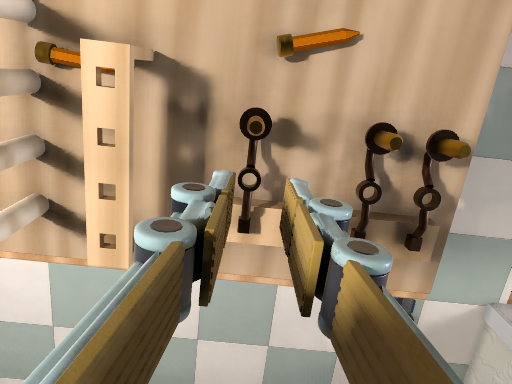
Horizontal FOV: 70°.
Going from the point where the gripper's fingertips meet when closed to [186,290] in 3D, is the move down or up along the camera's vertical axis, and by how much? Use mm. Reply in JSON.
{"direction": "down", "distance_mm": 23}

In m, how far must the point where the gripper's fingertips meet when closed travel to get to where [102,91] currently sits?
0.163

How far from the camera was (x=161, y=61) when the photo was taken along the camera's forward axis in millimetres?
328

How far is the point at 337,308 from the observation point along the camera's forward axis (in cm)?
12.2

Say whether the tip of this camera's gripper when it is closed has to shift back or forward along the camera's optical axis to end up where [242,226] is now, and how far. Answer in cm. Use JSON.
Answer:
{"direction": "forward", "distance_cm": 14.2}

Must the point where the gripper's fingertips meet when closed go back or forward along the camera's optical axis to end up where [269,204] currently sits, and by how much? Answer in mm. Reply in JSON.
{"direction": "forward", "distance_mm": 159}

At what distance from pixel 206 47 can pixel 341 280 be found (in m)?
0.267

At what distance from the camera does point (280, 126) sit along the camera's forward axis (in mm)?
346

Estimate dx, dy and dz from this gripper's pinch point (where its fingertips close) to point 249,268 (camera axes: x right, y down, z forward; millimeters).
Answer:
(-8, 71, 195)

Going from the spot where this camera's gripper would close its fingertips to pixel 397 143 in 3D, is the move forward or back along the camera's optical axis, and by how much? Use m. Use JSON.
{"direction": "forward", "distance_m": 0.084}

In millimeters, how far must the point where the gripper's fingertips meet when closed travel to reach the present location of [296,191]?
25

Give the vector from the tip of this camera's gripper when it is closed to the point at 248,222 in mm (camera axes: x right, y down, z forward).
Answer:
(-8, 17, 141)

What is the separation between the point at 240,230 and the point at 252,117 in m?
0.108

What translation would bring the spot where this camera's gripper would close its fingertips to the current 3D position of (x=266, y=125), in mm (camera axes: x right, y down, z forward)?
(8, -69, 112)

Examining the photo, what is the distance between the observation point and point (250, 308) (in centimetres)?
149.7

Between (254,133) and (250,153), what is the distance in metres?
0.052

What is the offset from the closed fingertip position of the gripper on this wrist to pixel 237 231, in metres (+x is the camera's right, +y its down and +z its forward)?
(-0.019, 0.025, 0.143)

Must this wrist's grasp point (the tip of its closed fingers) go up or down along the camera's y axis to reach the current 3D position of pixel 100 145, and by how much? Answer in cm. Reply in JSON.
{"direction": "up", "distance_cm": 4.8}

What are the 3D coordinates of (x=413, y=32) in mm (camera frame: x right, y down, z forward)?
(138, -140, 320)

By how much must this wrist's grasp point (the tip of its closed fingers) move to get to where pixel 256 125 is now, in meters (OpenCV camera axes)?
(-0.001, -0.063, 0.080)
